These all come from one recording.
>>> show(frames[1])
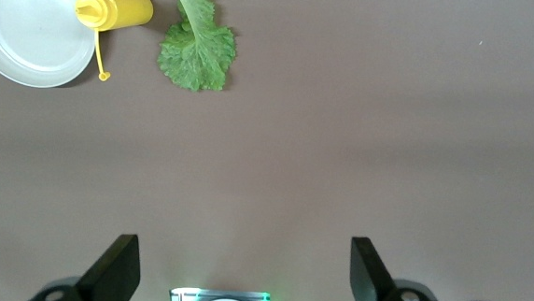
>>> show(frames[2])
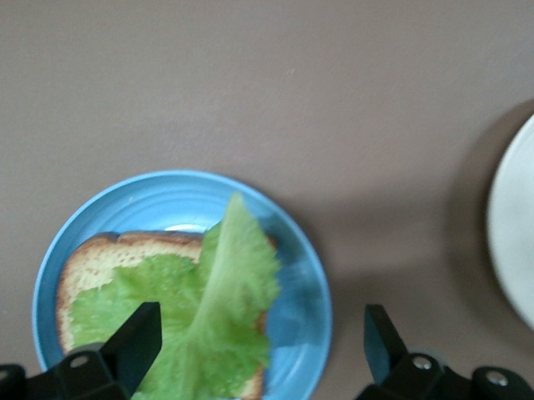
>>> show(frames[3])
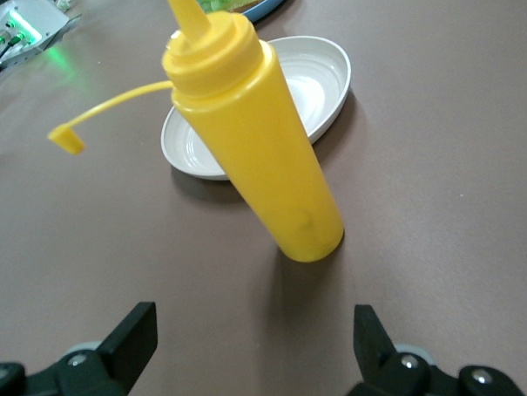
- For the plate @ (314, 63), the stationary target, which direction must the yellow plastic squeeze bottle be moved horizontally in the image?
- Right
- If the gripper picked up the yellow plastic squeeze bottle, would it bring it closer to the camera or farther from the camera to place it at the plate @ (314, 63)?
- Farther
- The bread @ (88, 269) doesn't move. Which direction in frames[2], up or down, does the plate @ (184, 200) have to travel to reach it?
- Down
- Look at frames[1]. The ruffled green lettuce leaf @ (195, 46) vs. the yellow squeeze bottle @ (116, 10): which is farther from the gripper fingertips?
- The ruffled green lettuce leaf
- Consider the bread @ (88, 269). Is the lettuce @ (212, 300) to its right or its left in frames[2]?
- Right
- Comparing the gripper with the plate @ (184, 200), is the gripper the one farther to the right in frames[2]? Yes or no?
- Yes
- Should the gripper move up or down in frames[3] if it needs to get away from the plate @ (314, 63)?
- Down
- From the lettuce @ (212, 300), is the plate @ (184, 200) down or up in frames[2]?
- Up
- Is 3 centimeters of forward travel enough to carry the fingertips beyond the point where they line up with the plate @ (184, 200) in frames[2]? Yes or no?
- No
